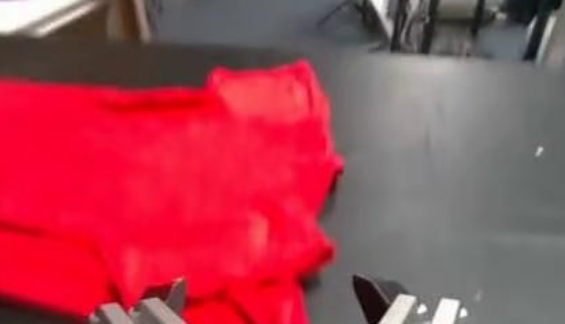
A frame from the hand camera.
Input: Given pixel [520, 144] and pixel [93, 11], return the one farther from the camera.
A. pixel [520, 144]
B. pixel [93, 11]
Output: B.
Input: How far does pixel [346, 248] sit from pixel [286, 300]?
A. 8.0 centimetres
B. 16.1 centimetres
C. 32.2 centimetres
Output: A.
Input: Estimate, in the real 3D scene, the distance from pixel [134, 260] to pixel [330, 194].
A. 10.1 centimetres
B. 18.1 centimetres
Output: B.
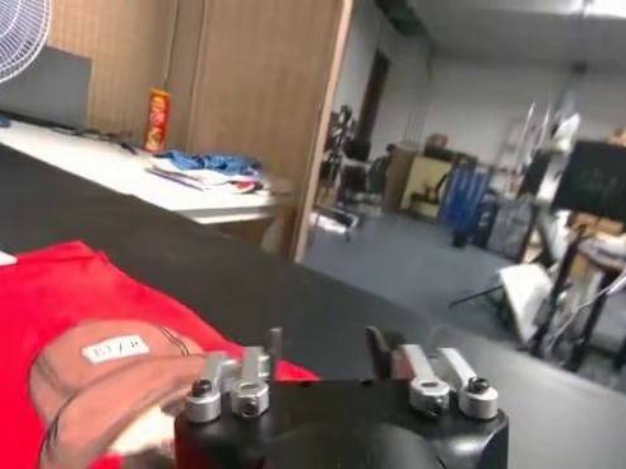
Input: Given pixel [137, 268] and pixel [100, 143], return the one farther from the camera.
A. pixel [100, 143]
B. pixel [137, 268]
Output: A.
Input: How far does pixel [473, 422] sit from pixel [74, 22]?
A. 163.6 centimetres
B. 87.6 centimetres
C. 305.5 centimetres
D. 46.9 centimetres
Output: A.
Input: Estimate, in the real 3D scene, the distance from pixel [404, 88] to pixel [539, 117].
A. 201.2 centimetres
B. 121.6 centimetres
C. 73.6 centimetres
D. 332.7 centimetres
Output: A.
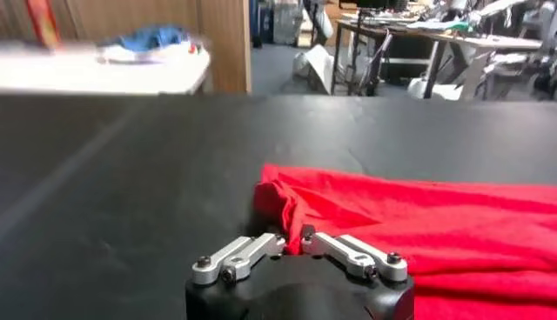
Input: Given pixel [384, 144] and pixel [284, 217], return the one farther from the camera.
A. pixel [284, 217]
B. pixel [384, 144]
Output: B.
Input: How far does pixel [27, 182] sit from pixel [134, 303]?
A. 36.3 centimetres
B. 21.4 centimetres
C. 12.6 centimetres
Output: B.
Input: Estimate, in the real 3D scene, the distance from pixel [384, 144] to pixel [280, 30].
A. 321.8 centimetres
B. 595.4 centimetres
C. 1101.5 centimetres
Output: B.
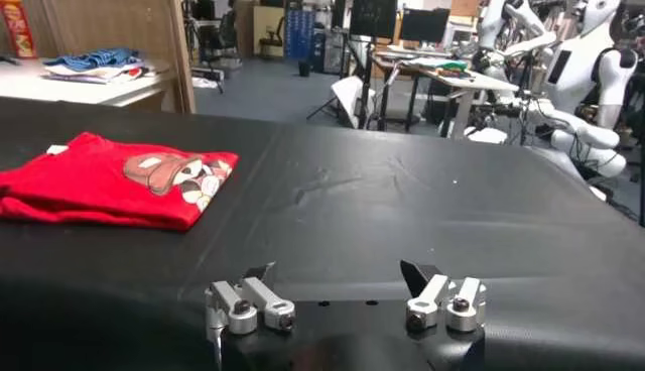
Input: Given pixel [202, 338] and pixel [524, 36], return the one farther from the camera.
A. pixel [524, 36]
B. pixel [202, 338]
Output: A.
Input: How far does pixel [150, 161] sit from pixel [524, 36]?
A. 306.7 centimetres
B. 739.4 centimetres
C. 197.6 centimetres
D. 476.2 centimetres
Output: A.
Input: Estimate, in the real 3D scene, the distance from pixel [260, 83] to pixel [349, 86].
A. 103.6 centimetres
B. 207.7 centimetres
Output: B.
